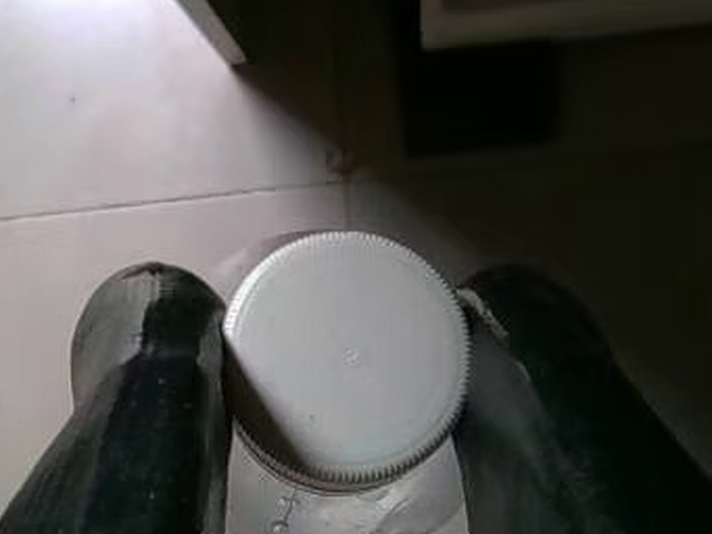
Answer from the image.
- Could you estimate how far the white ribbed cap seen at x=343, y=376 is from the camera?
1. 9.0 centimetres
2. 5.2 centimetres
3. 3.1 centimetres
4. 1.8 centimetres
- 1
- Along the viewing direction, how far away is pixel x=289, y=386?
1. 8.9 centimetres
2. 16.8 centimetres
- 1
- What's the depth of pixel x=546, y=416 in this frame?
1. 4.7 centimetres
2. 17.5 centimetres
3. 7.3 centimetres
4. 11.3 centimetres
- 3
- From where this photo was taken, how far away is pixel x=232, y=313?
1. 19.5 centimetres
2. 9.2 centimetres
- 2
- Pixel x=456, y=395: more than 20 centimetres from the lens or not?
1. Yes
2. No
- 2
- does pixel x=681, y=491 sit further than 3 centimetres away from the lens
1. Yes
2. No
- 1
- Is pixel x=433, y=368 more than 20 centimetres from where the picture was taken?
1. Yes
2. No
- 2
